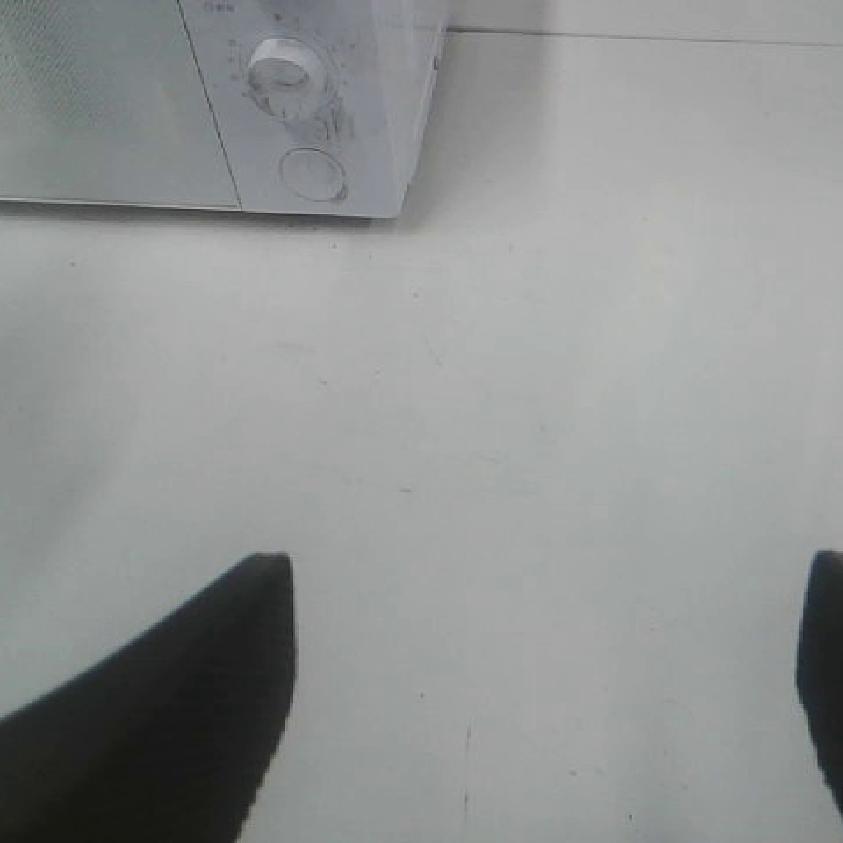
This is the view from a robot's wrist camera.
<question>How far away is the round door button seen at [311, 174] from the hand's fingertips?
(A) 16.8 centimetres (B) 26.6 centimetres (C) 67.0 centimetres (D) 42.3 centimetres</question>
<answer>(D)</answer>
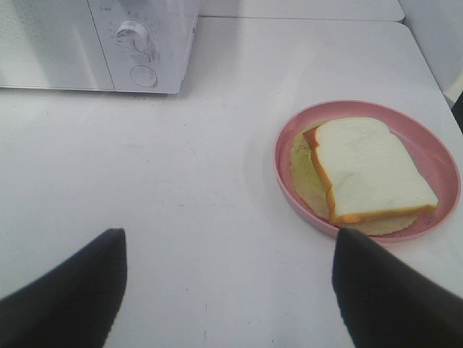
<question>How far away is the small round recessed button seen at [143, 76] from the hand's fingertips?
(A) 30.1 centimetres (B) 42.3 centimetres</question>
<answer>(B)</answer>
